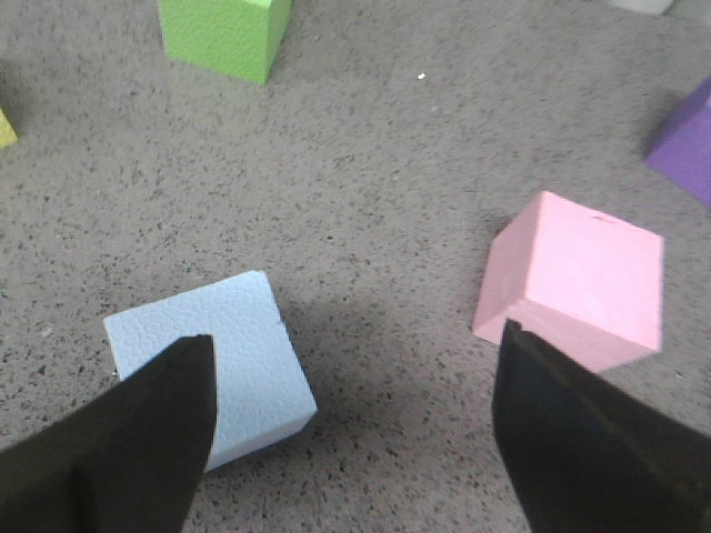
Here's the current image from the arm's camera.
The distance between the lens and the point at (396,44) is 36.9 cm.
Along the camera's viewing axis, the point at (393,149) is 33.0 cm out.
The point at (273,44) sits 32.4 cm from the camera.
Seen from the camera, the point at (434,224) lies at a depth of 31.2 cm.
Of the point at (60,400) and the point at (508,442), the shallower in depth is the point at (508,442).
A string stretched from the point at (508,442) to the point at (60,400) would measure 20.5 cm.
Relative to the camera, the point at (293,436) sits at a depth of 24.8 cm.
